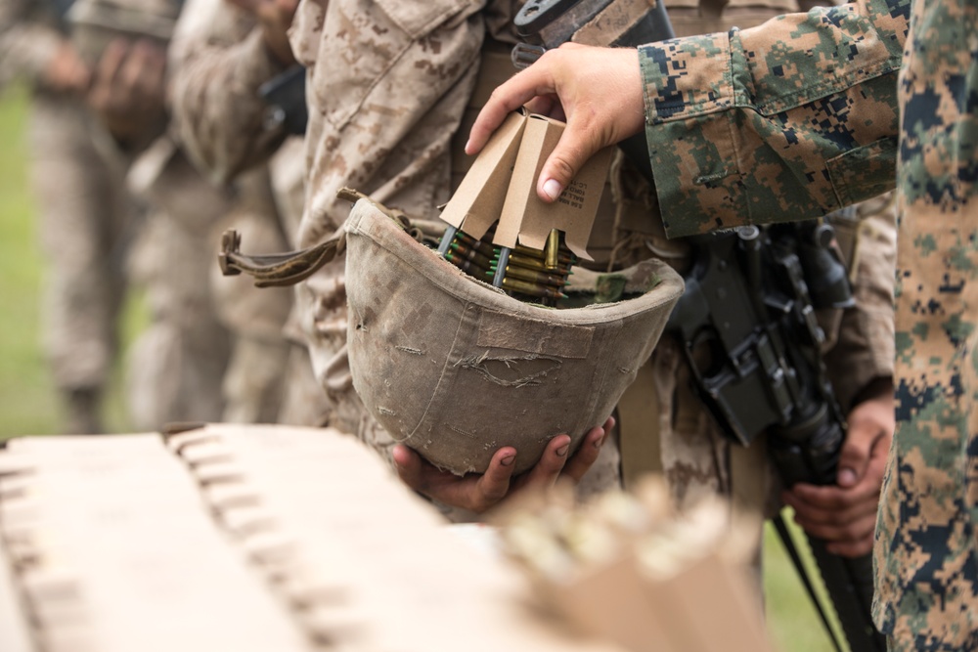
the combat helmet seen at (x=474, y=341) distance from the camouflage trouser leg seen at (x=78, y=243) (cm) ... 234.5
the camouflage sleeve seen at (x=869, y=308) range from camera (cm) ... 175.3
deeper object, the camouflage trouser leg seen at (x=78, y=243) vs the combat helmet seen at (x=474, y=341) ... camouflage trouser leg
